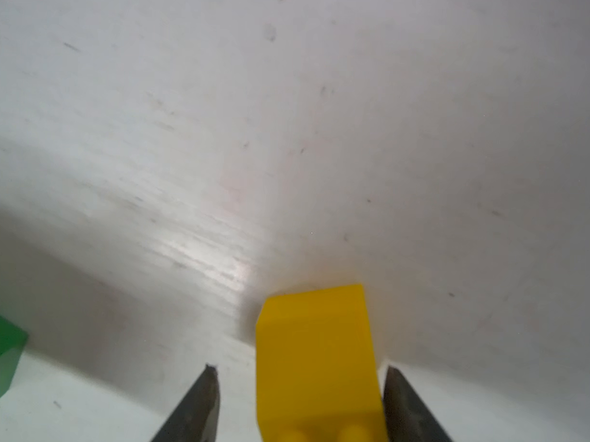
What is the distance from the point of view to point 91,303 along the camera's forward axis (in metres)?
0.116

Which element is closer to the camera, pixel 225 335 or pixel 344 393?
pixel 344 393

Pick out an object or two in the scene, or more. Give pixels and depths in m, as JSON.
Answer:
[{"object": "single yellow lego brick", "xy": [315, 366], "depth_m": 0.083}]

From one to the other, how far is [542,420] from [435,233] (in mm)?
75

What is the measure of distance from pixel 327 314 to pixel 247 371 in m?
0.046

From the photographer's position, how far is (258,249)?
0.336 ft

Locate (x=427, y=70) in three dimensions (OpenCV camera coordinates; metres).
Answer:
(0.034, -0.036, 0.081)

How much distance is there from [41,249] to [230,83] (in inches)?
3.33

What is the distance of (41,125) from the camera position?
0.307 ft

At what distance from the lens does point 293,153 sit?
9.1 cm

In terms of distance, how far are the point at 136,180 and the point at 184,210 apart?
16 mm

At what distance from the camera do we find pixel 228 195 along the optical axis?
0.097m

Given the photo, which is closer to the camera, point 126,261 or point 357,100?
point 357,100

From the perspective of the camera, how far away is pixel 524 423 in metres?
0.114

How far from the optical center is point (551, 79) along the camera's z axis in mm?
80

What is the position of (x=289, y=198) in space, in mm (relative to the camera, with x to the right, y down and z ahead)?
(-1, -6, 95)

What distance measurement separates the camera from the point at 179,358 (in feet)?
0.395
